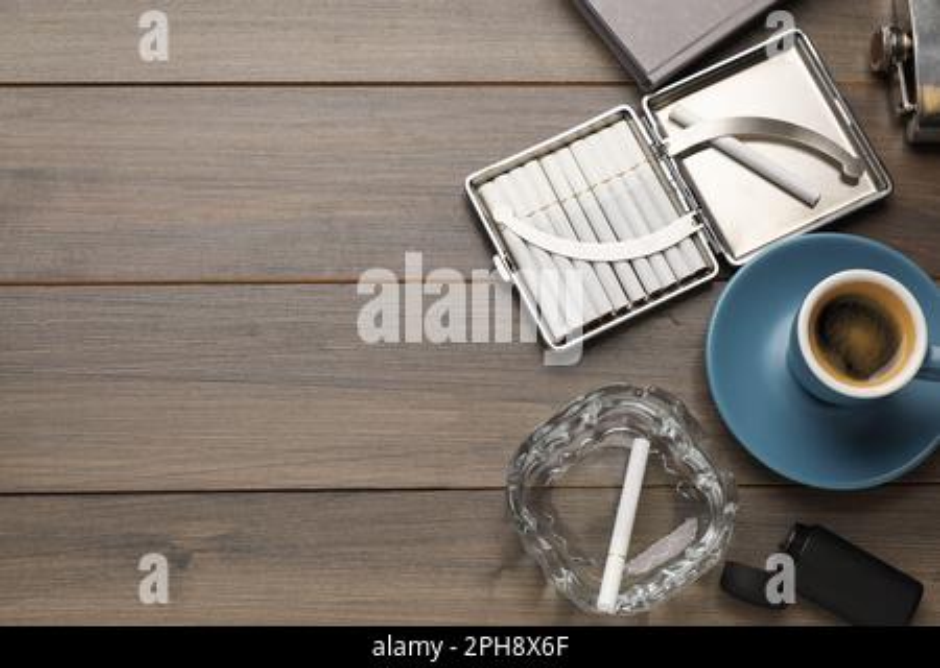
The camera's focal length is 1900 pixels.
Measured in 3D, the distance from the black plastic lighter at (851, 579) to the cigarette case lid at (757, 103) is 23.1 centimeters.
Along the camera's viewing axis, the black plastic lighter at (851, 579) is 87.7 centimeters out.
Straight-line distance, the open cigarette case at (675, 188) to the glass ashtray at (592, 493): 15.0 centimeters.
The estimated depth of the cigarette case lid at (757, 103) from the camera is 91.5 centimeters.
